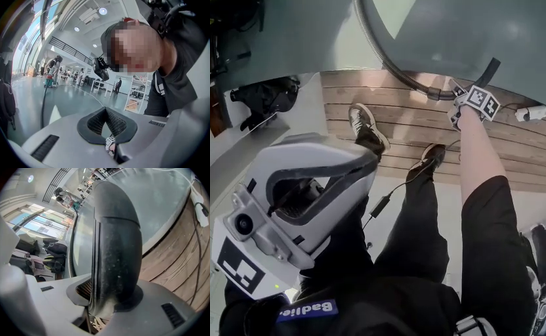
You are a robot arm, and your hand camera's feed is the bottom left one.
**Tell me how far into the scene the hose seen at column 71, row 252 sits, measured from the camera. (in centimetres) Roughly is fine.**
It's about 48cm away.

**Tell me how far into the scene the surface at column 58, row 244 sits, measured from the camera. (in centimetres) Roughly is fine.**
It's about 83cm away.

**Tell me how far into the scene the surface at column 64, row 248 sits, measured from the camera. (in centimetres) Roughly is fine.**
It's about 89cm away.

**Tell me how far into the scene the surface at column 66, row 264 sits, measured from the camera. (in centimetres) Roughly is fine.**
It's about 74cm away.

**Tell me how far into the scene the surface at column 144, row 229 sits, measured from the camera. (in centimetres) Roughly is fine.**
It's about 17cm away.

